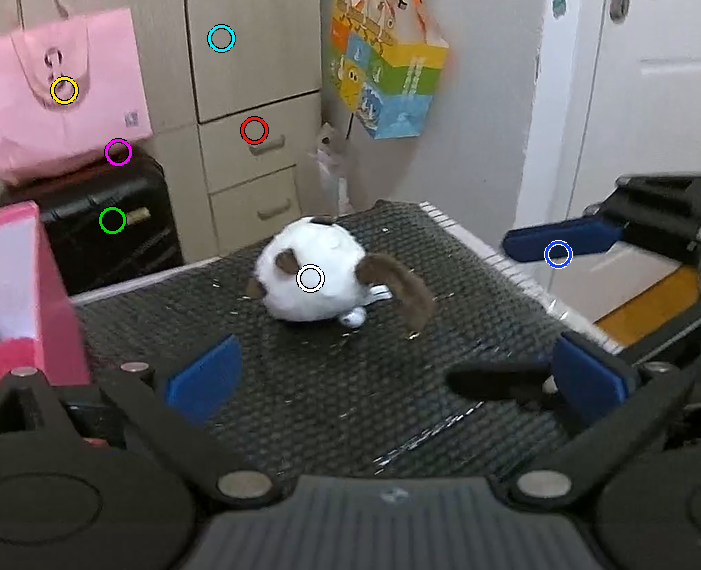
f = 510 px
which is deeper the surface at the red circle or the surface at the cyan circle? surface at the red circle
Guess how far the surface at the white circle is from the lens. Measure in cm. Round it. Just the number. 33
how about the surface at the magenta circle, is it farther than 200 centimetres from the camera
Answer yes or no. no
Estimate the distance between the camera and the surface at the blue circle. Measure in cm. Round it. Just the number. 22
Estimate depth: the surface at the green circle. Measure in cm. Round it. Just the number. 83
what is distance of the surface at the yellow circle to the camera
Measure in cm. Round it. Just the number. 75
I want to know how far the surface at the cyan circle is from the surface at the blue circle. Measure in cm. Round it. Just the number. 102
